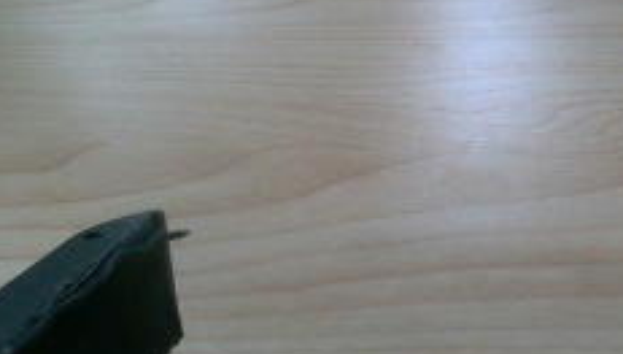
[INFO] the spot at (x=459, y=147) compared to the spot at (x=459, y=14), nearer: the spot at (x=459, y=147)
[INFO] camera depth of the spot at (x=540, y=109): 19 cm
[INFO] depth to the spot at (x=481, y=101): 20 cm
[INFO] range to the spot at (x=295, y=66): 22 cm
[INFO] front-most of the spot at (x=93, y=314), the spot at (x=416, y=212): the spot at (x=93, y=314)
